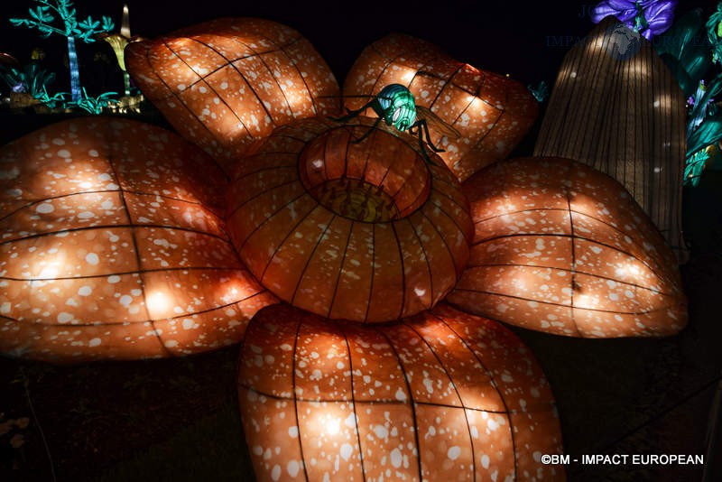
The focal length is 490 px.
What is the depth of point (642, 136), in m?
3.256
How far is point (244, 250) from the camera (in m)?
1.912
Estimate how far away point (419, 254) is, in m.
1.864
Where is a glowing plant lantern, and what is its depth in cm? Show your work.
Pixel: (348, 220)
Edge pixels: (233, 184), (466, 256)
Size in pixels = sqrt((466 - 233)^2 + (256 - 184)^2) = 244 px
Physical size: about 94.1 cm
Depth = focal length * physical size / size in pixels = 490 * 94.1 / 244 = 189.0 cm
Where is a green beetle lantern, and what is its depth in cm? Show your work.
Pixel: (402, 115)
Edge pixels: (348, 110), (458, 136)
Size in pixels = sqrt((458 - 348)^2 + (136 - 110)^2) = 113 px
Physical size: about 52.9 cm
Depth = focal length * physical size / size in pixels = 490 * 52.9 / 113 = 229.4 cm
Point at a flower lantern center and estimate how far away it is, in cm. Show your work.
Pixel: (365, 174)
Edge pixels: (300, 158), (429, 190)
Size in pixels = sqrt((429 - 300)^2 + (190 - 158)^2) = 133 px
Physical size: about 61.2 cm
Depth = focal length * physical size / size in pixels = 490 * 61.2 / 133 = 225.5 cm
